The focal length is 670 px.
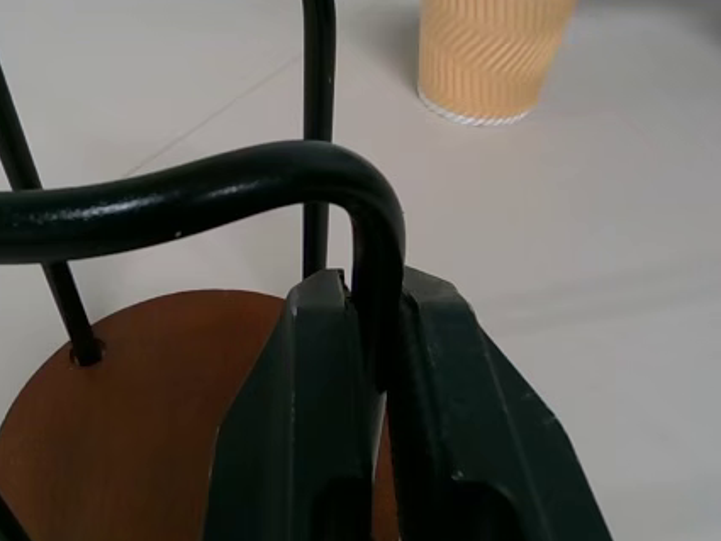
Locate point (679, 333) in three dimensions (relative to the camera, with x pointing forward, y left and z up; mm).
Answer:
(221, -100, -19)

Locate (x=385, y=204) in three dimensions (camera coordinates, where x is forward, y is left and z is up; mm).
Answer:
(70, -2, 7)

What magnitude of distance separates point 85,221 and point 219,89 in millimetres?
276

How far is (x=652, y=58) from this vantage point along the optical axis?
35.7cm

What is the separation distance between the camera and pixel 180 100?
30.7 cm

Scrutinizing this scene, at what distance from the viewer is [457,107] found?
30.3cm

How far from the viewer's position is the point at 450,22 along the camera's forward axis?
276mm

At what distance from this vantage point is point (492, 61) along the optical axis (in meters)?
0.282

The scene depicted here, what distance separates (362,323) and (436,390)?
1.6cm

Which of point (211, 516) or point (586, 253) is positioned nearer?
point (211, 516)

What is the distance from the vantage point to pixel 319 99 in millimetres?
115

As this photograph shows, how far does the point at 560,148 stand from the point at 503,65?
0.148 feet

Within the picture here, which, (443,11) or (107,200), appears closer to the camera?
(107,200)

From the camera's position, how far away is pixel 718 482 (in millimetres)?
187

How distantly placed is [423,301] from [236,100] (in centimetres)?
25.3

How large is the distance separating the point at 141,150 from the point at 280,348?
232 mm

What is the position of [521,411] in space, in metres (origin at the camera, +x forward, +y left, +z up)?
(0.068, -0.016, -0.014)

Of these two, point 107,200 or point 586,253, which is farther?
point 586,253

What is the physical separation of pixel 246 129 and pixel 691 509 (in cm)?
21.5

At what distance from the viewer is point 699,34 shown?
379 millimetres

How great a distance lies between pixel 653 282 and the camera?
238 mm
